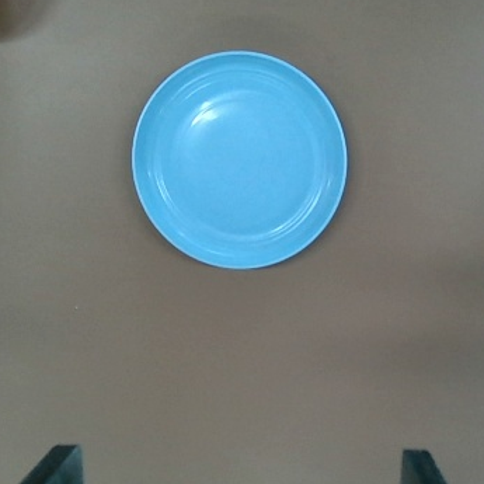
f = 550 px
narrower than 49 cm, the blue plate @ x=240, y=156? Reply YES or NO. YES.
